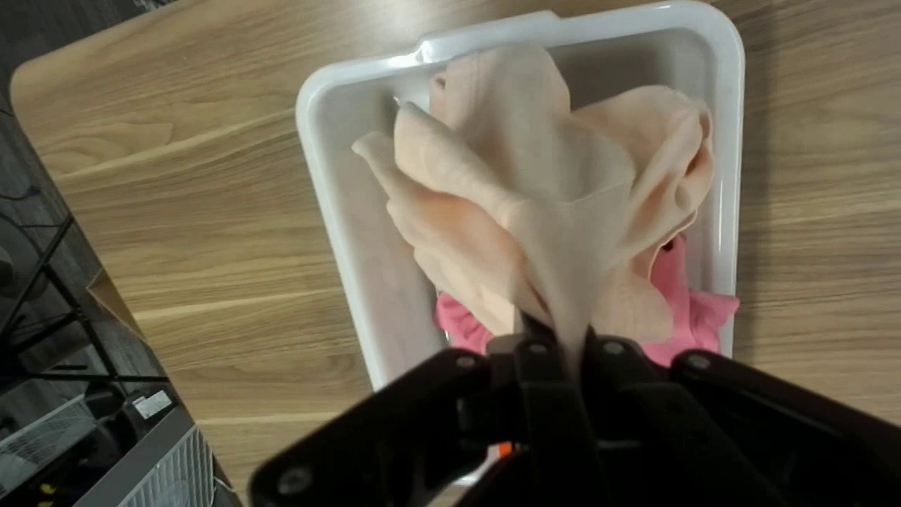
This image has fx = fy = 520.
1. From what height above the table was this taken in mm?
about 417 mm
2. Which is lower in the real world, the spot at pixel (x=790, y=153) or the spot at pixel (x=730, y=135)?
the spot at pixel (x=790, y=153)
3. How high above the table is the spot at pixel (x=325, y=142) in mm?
about 91 mm
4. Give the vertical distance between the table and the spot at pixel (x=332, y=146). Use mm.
about 82 mm
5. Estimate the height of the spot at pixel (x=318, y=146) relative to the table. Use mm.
about 96 mm
